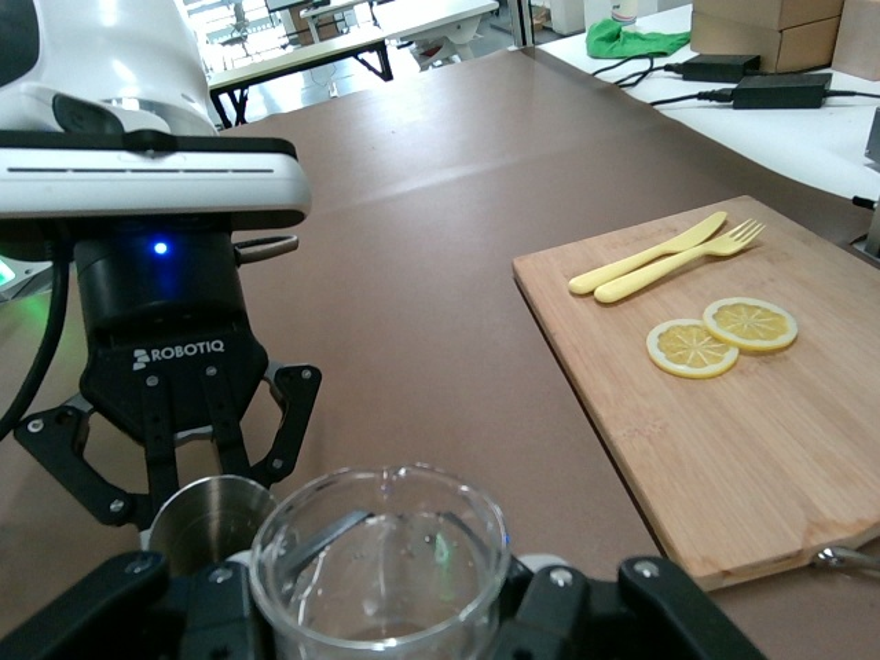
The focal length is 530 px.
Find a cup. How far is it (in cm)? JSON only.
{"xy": [382, 563], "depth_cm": 12.6}
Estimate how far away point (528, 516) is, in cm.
31.2
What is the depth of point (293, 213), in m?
0.228
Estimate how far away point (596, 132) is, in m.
0.777
